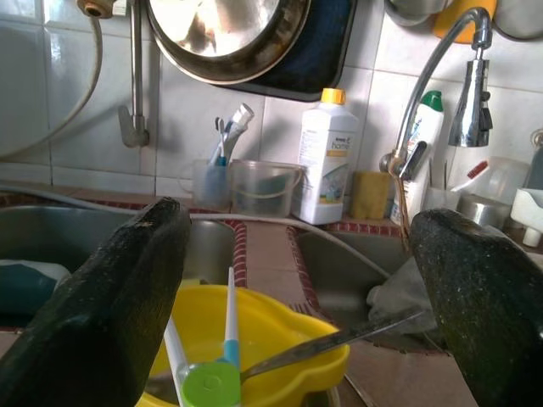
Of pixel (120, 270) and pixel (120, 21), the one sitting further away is pixel (120, 21).
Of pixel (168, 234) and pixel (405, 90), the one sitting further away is pixel (405, 90).
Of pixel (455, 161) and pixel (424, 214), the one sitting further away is pixel (455, 161).
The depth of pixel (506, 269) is seven centimetres.
